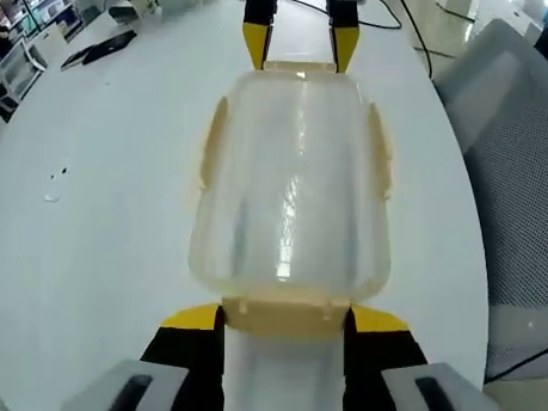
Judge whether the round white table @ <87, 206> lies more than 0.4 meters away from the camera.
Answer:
no
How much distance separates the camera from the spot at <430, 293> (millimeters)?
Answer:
196 millimeters
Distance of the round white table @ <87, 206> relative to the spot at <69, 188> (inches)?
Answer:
2.6 inches
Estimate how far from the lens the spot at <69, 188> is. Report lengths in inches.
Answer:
11.3 inches
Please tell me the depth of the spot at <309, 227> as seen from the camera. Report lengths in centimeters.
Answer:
18.8 centimeters
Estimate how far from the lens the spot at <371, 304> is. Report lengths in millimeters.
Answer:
201 millimeters
